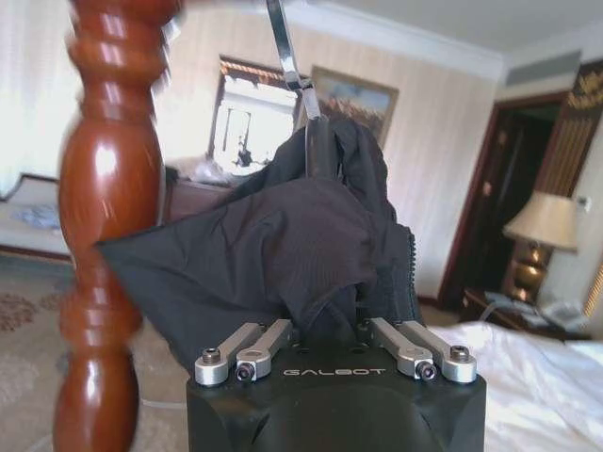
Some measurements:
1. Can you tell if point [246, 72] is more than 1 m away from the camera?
yes
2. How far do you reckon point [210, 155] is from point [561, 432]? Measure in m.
It's about 2.9 m.
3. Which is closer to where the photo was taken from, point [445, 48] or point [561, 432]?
Should be point [561, 432].
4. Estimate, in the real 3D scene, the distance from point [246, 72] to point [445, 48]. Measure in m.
1.8 m or so.
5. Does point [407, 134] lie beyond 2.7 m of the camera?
yes
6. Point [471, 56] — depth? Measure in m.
Roughly 3.4 m.
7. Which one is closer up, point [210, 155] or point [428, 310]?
That would be point [210, 155].
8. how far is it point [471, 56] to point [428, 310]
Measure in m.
roughly 2.5 m
